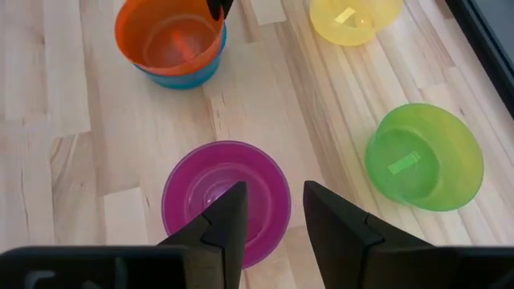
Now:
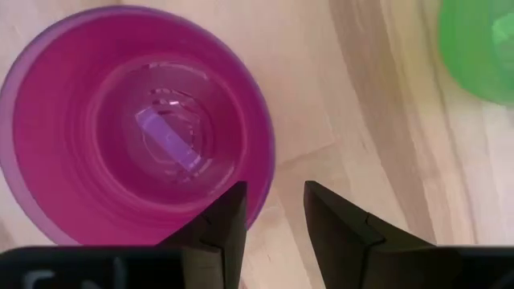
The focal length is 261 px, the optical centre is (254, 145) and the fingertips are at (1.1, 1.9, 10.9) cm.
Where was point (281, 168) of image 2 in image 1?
[289, 231]
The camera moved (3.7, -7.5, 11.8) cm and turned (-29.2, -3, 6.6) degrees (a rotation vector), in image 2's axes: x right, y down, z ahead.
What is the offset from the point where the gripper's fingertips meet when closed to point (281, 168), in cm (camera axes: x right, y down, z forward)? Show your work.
Match in image 1: (289, 231)
Lens distortion: small
With the camera's turn undone = (289, 231) rotated by (29.2, 3, -6.6) degrees = (304, 90)
Disparity in y = 90 - 168 = -78 px
Pixels from centre = 90 - 145 = -55 px
Depth = (focal length * move down - pixels from centre * move ahead) / disparity = (261 * (-7.5) - (-55) * 11.8) / (-78) = (-1957.5 - (-649)) / (-78) = -1308.5 / (-78) = 16.8 cm
Right of the camera = (x - centre x) * depth / focal length = (281 - 254) * 16.8 / 261 = 1.7 cm
Down from the camera = (y - centre y) * depth / focal length = (168 - 145) * 16.8 / 261 = 1.5 cm
From the fingertips = (right, down, depth) - fingertips = (1.7, 1.5, 16.8) - (1.1, 1.9, 10.9) = (0.6, -0.4, 5.9) cm
Is that point where the fingertips would close? no
